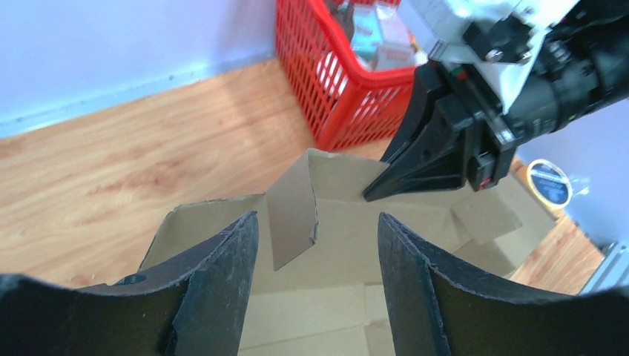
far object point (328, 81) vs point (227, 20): Point (227, 20)
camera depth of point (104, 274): 411 millimeters
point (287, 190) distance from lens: 209 millimeters
